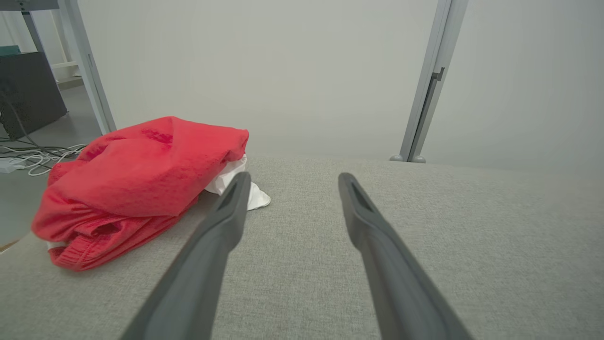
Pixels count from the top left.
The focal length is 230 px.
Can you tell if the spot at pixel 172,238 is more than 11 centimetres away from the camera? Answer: yes
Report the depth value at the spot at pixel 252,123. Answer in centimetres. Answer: 73.5 centimetres
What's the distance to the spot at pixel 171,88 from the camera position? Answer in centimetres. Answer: 71.3 centimetres
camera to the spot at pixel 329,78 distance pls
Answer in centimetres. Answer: 64.1 centimetres
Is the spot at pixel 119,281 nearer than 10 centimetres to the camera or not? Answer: no
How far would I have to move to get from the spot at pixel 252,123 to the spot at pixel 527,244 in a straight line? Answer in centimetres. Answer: 67.2 centimetres
